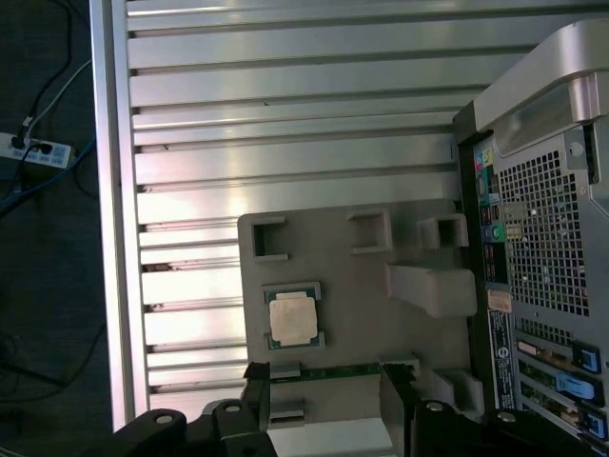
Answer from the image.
The estimated depth of the spot at pixel (x=286, y=250) from the camera is 36.8 cm.
Relative to the camera, the spot at pixel (x=245, y=285) sits at a depth of 36.6 cm.
The spot at pixel (x=286, y=250) lies at a distance from the spot at pixel (x=472, y=90) of about 25.2 cm.
